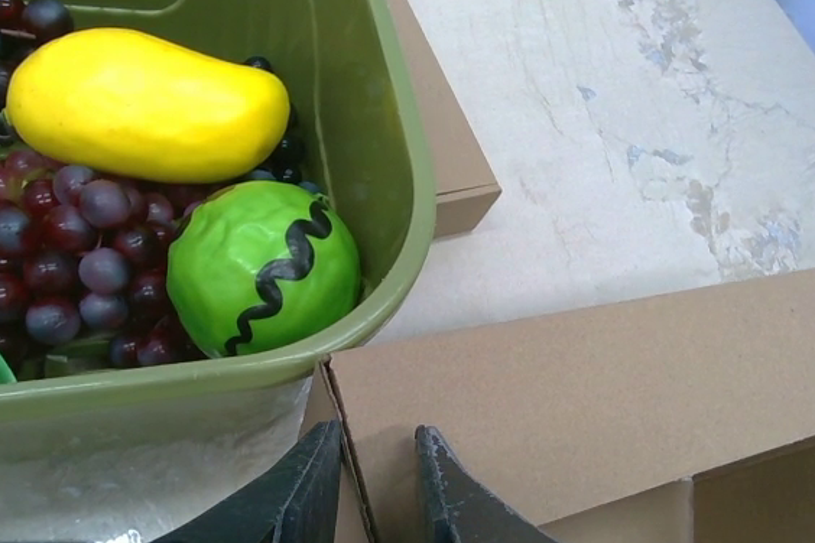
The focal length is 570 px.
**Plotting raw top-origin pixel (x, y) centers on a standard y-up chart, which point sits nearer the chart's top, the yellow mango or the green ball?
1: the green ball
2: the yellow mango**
1: the green ball

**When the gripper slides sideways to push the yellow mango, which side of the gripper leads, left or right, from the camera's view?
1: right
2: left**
2: left

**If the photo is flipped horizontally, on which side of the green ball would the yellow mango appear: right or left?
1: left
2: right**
2: right

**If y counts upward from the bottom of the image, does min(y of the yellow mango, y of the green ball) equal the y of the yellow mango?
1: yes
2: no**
2: no

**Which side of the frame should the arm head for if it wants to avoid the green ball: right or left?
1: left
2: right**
2: right

